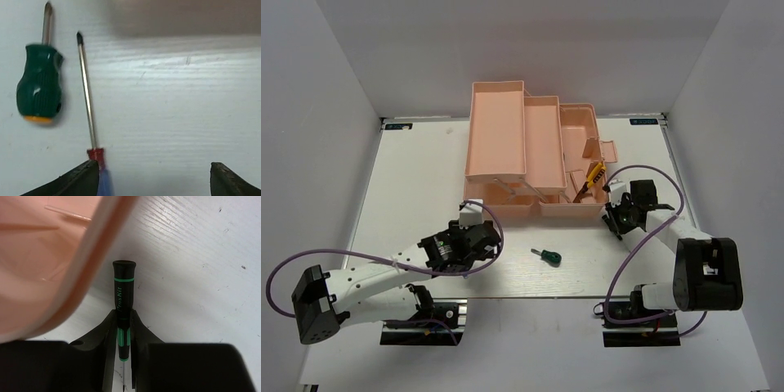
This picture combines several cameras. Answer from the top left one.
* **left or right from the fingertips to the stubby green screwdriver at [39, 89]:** left
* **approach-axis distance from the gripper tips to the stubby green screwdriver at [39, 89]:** 7.7 cm
